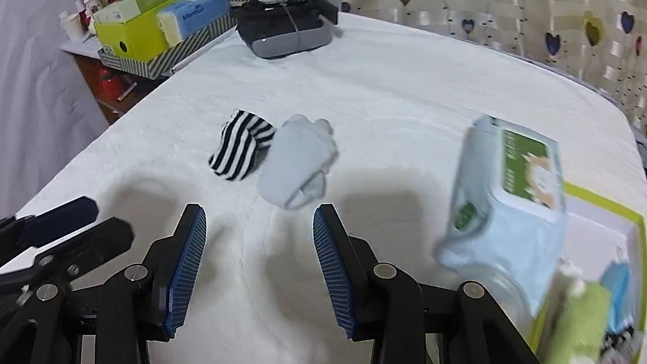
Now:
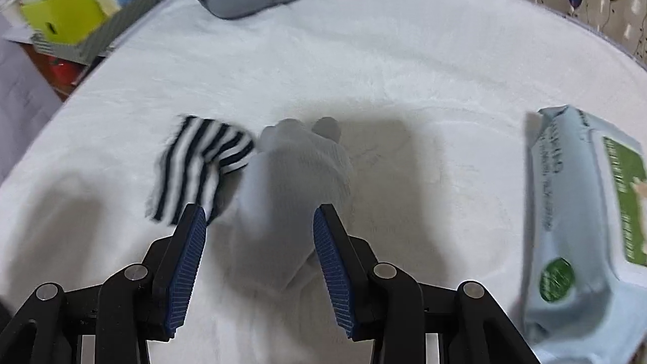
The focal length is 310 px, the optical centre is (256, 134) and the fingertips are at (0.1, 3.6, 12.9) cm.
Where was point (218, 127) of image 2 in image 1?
[257, 118]
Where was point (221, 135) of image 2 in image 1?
[259, 123]
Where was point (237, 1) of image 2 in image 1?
[273, 45]
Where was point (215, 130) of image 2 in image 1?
[255, 119]
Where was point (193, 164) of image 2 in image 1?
[243, 133]
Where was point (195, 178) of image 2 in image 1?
[242, 143]
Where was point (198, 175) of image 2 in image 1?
[246, 141]
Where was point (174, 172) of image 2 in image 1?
[231, 138]
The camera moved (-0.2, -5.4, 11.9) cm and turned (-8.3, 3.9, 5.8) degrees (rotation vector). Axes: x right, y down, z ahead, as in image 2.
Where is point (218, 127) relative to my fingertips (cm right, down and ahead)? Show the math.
Match in image 1: (257, 118)
Lens distortion: small
With the camera's turn undone = (257, 118) rotated by (8.3, -3.9, -5.8) degrees = (232, 73)
Disparity in y = 73 - 127 = -54 px
Pixels from centre = 73 - 134 = -61 px
Depth = (focal length * move down - pixels from centre * move ahead) / disparity = (310 * (-5.4) - (-61) * 11.9) / (-54) = (-1674 - (-725.9)) / (-54) = -948.1 / (-54) = 17.6 cm
Right of the camera = (x - centre x) * depth / focal length = (218 - 256) * 17.6 / 310 = -2.2 cm
Down from the camera = (y - centre y) * depth / focal length = (127 - 134) * 17.6 / 310 = -0.4 cm
From the fingertips = (right, down, depth) - fingertips = (-2.2, -0.4, 17.6) - (0.1, 3.6, 12.9) = (-2.3, -4.0, 4.7) cm
Between the fingers? no
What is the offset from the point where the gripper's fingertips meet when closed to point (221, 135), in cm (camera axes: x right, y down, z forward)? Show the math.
Match in image 1: (259, 123)
Lens distortion: small
With the camera's turn undone = (259, 123) rotated by (8.3, -3.9, -5.8) degrees = (234, 78)
Disparity in y = 78 - 135 = -57 px
Pixels from centre = 78 - 134 = -56 px
Depth = (focal length * move down - pixels from centre * move ahead) / disparity = (310 * (-5.4) - (-56) * 11.9) / (-57) = (-1674 - (-666.4)) / (-57) = -1007.6 / (-57) = 17.7 cm
Right of the camera = (x - centre x) * depth / focal length = (221 - 256) * 17.7 / 310 = -2.0 cm
Down from the camera = (y - centre y) * depth / focal length = (135 - 134) * 17.7 / 310 = 0.1 cm
From the fingertips = (right, down, depth) - fingertips = (-2.0, 0.1, 17.7) - (0.1, 3.6, 12.9) = (-2.1, -3.5, 4.8) cm
Between the fingers? no
